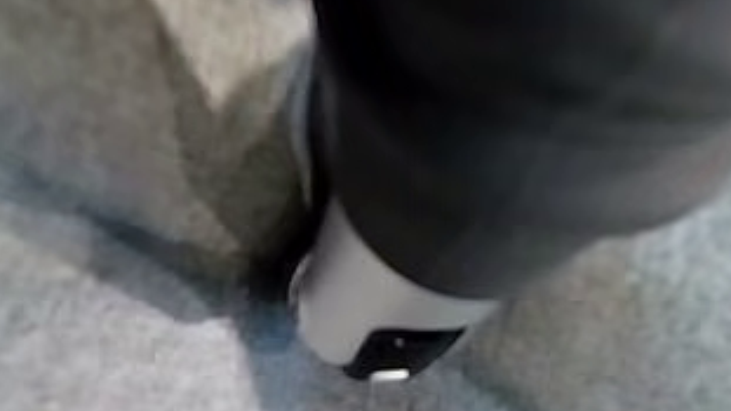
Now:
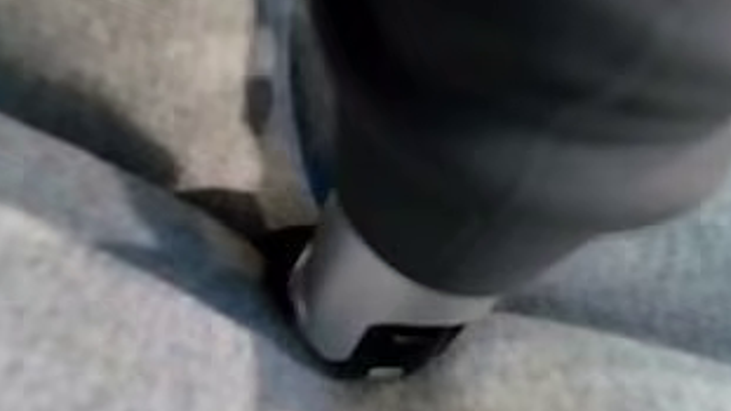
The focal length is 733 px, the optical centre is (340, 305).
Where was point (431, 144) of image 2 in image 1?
on the gripper
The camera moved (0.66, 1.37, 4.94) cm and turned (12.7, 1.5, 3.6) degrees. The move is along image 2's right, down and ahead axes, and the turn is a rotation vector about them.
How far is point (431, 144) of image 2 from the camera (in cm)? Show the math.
Same point in image 1: it moves with the camera, so can't triangulate
Depth by eye ≈ 6.5 cm
